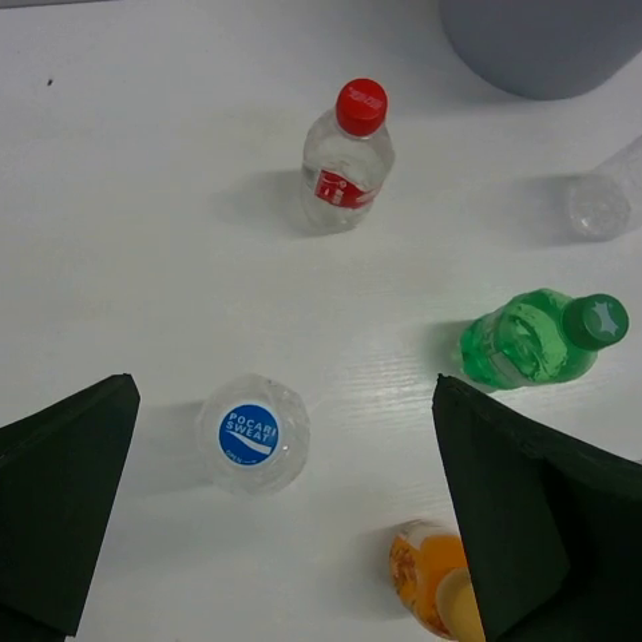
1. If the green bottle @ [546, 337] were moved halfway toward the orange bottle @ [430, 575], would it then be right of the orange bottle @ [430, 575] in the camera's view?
yes
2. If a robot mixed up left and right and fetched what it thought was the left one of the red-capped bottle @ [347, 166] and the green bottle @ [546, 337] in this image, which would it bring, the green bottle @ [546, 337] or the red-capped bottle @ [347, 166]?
the green bottle
